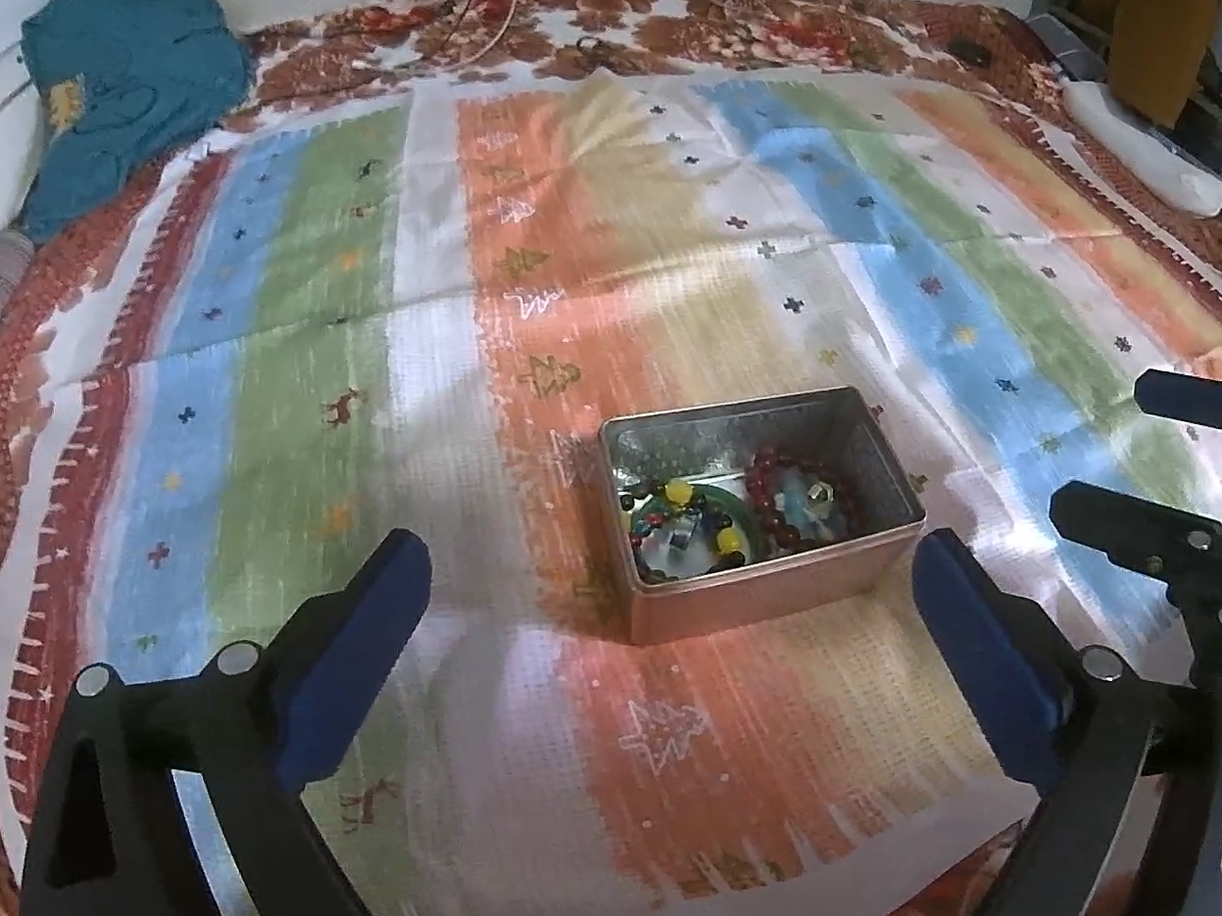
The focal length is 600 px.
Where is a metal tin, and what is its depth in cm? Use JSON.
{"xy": [706, 443], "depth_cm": 31.5}
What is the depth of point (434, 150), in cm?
56.1
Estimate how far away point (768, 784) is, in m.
0.214
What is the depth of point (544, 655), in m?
0.253
